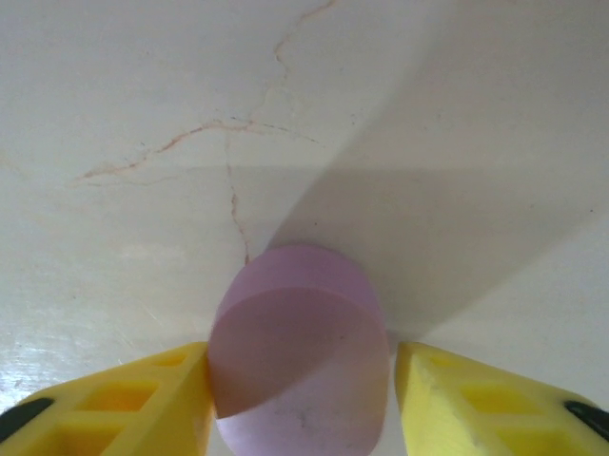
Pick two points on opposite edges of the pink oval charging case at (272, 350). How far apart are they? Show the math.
True span ≈ 3.8 cm
Edge pixels: (208, 350), (388, 350)
Apparent span = 388 − 208 = 180 px
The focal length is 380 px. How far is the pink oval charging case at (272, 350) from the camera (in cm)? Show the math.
Depth = focal length × true span / apparent span = 380 × 3.8 / 180 = 8.0 cm
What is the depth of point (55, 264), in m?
0.100
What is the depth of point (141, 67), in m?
0.079
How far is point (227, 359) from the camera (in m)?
0.080
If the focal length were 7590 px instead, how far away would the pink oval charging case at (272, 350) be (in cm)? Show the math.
Depth = focal length × true span / apparent span = 7590 × 3.8 / 180 = 160.2 cm
